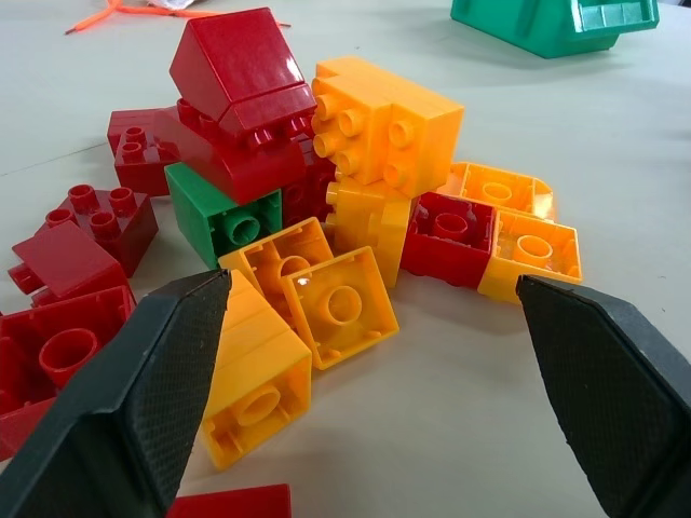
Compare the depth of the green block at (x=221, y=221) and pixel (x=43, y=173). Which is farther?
Pixel (x=43, y=173) lies farther out.
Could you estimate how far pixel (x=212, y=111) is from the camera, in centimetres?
It's roughly 13.4 centimetres from the lens.
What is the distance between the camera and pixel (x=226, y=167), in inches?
Estimated at 5.2 inches.
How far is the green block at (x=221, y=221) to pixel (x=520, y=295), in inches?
Around 3.9 inches, point to point.
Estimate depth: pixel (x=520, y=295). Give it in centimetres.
It's roughly 10.3 centimetres from the lens.
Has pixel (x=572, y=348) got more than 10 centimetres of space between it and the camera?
No
